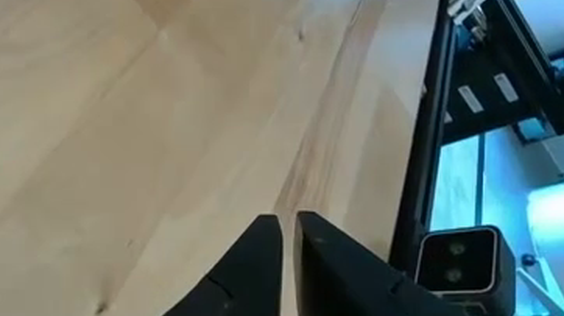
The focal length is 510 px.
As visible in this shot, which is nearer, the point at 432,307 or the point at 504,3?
the point at 432,307

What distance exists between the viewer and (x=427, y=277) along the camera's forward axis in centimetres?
29.4

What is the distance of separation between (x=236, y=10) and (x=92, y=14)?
3.57 inches

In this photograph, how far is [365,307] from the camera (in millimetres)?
67

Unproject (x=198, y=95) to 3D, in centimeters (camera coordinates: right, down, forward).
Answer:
(-3.9, -2.8, 22.8)

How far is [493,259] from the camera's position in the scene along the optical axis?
28.0 centimetres

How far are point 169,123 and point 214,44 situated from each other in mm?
56

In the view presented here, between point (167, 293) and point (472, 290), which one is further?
point (472, 290)

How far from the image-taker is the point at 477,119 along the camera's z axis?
0.717m

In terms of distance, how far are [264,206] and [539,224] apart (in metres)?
3.038

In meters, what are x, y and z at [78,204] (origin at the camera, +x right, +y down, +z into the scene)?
(-0.070, 0.016, 0.168)

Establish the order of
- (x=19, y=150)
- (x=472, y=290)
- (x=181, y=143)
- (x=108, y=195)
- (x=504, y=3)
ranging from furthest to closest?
(x=504, y=3), (x=472, y=290), (x=181, y=143), (x=108, y=195), (x=19, y=150)

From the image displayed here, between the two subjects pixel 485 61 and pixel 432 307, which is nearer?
pixel 432 307

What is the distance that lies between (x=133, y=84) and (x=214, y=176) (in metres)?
0.053

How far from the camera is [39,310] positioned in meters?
0.149

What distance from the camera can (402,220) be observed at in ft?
1.104

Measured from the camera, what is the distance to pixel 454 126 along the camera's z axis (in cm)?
73.2

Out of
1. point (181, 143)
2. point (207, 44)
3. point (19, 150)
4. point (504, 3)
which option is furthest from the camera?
point (504, 3)

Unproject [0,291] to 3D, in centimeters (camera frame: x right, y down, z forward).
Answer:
(-8.4, 4.0, 14.2)

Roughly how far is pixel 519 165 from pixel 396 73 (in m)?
3.349

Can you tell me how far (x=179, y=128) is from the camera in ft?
0.701

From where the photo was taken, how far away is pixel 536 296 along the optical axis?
2.734 meters

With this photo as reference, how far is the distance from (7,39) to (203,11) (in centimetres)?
10.4
